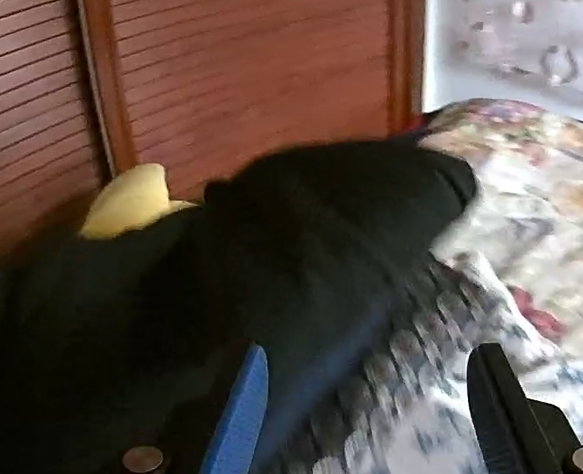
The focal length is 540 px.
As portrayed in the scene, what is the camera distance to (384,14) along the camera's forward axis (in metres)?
1.075

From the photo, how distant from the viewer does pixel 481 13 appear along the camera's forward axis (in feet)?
5.741

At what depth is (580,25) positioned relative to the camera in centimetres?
150.3

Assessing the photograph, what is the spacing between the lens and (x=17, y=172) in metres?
0.688

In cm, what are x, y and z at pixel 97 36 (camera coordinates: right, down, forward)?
(-27.0, -26.8, 68.6)

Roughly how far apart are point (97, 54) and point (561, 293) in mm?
712

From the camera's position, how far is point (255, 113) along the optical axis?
3.115 ft

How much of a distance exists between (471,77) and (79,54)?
5.166 ft

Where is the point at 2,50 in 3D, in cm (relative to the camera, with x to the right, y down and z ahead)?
(-37.3, -22.9, 60.3)

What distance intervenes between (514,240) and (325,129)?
18.17 inches

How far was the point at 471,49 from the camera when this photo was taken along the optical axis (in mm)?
1842

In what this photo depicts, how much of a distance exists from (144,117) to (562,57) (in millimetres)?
1429

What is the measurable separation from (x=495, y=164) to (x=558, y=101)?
0.964m

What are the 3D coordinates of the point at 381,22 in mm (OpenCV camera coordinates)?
(179, -447, 1080)

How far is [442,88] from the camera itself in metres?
2.013

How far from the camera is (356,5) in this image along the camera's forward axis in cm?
101.3

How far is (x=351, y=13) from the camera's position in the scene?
1.014m
